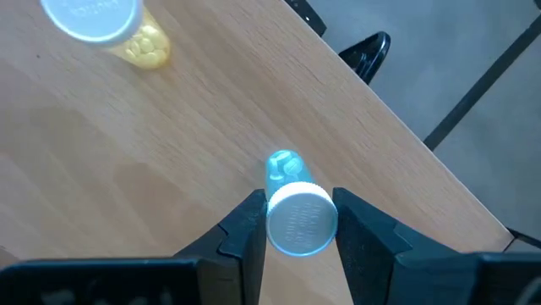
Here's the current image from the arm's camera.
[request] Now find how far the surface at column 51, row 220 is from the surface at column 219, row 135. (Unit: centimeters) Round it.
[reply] about 10 centimeters
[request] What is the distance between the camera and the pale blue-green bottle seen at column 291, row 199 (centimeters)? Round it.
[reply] about 9 centimeters
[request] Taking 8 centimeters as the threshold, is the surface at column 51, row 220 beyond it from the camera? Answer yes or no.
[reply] yes
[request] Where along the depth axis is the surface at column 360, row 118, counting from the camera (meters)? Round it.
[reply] about 0.17 meters
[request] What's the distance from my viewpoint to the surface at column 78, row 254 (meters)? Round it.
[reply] about 0.15 meters
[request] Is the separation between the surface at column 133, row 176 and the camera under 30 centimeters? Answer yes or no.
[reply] yes
